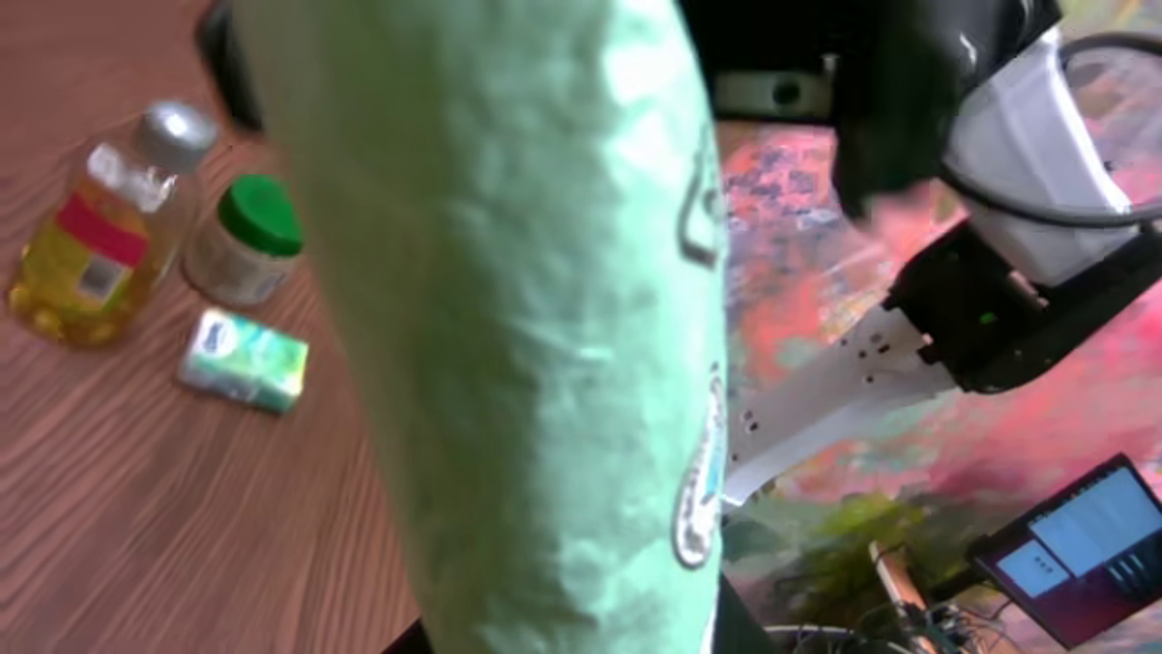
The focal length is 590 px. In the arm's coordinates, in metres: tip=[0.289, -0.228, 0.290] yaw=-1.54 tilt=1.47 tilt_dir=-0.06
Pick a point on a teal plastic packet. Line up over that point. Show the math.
Teal plastic packet: at (491, 126)
Spot straight below the gripper: below the picture
Gap right in the picture: about -0.051 m
Gap up in the picture: about -0.008 m (measured in the arm's xy plane; from this camera angle, the point appears above the landing spot)
Picture right, in the arm's axes = (cos(yaw), sin(yaw)) = (cos(-1.54), sin(-1.54)) = (0.031, -1.000)
Picture up, in the arm's axes = (-sin(yaw), cos(yaw)) = (1.000, 0.031)
Move = gap right * picture right + gap up * picture up = -0.051 * (0.031, -1.000) + (-0.008) * (1.000, 0.031) = (-0.010, 0.051) m
Target = tip + move = (0.289, -0.228) + (-0.010, 0.051) = (0.279, -0.177) m
Length of the move = sqrt((-0.010)^2 + 0.051^2) = 0.052 m
Lined up before the move (within 0.02 m)? 0.052 >= 0.02, so no
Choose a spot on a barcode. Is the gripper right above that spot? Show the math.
Barcode: at (102, 273)
Spot straight below the gripper: below the picture
Gap right in the picture: about -0.141 m
Gap up in the picture: about 0.222 m
Picture right, in the arm's axes = (cos(yaw), sin(yaw)) = (cos(-1.54), sin(-1.54)) = (0.031, -1.000)
Picture up, in the arm's axes = (-sin(yaw), cos(yaw)) = (1.000, 0.031)
Move = gap right * picture right + gap up * picture up = -0.141 * (0.031, -1.000) + 0.222 * (1.000, 0.031) = (0.218, 0.148) m
Target = tip + move = (0.289, -0.228) + (0.218, 0.148) = (0.507, -0.080) m
Length of the move = sqrt(0.218^2 + 0.148^2) = 0.263 m
Lined up (within 0.02 m)? 0.263 >= 0.02, so no
